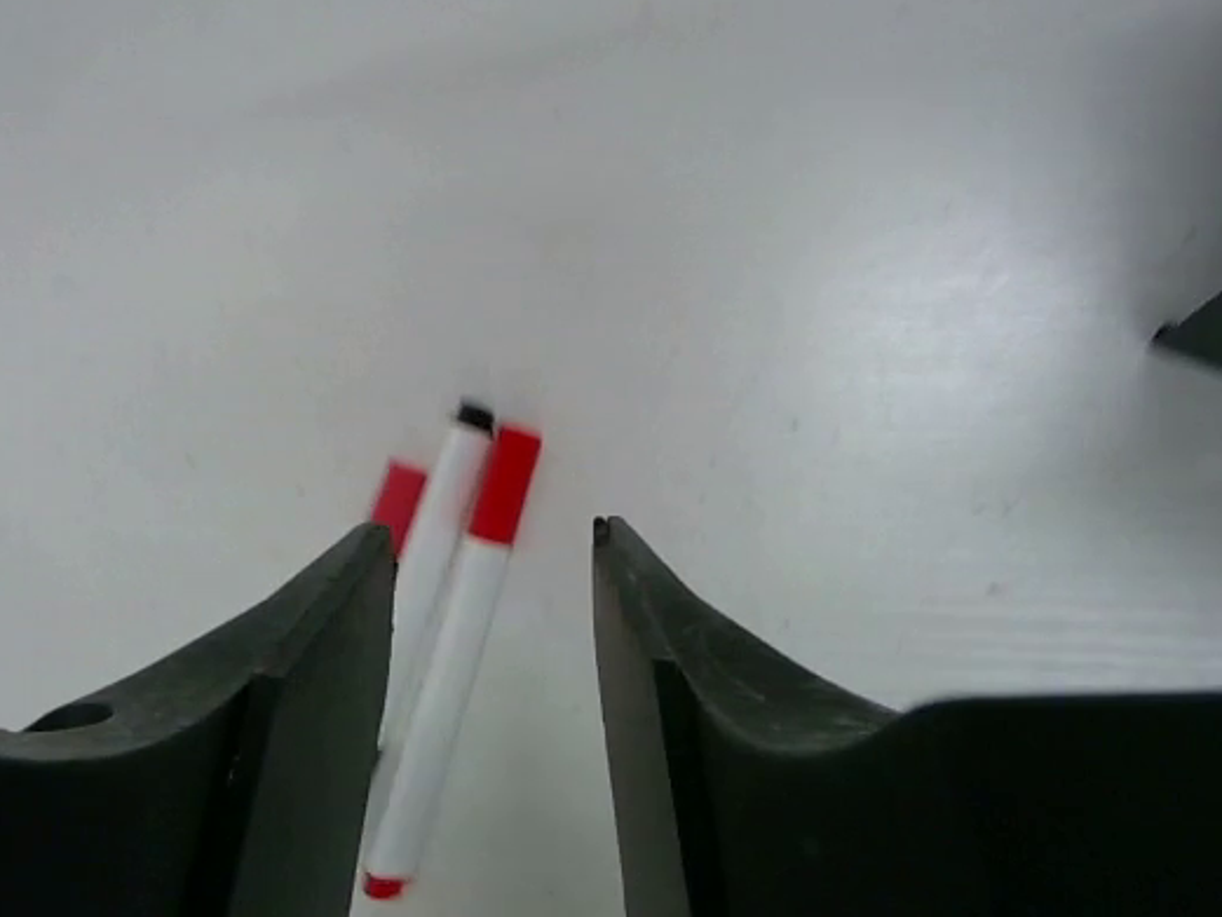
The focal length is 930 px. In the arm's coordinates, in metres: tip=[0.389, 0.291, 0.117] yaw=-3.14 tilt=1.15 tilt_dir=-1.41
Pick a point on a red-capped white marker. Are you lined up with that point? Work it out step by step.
Red-capped white marker: at (477, 578)
Where the gripper would land if it went straight down: (626, 578)
Error right in the picture ≈ -0.036 m
Error up in the picture ≈ 0.000 m
Picture right, in the arm's axes = (cos(yaw), sin(yaw)) = (cos(-3.14), sin(-3.14)) = (-1.000, -0.002)
Picture up, in the arm's axes = (-sin(yaw), cos(yaw)) = (0.002, -1.000)
Move = error right × picture right + error up × picture up = -0.036 × (-1.000, -0.002) + 0.000 × (0.002, -1.000) = (0.036, 0.000) m
Target = tip + move = (0.389, 0.291) + (0.036, 0.000) = (0.425, 0.291) m
Length of the move = √(0.036² + 0.000²) = 0.036 m
Lined up (within 0.02 m)? 0.036 ≥ 0.02, so no
